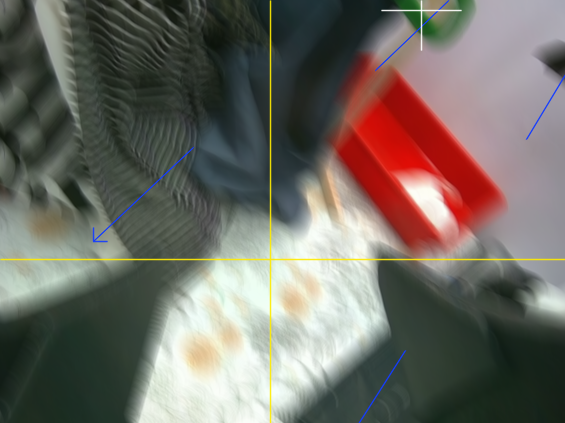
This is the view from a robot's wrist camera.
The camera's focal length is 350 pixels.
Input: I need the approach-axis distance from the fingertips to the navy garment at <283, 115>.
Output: 26.8 centimetres
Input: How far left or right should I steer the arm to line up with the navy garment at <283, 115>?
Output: right: 0.8 centimetres
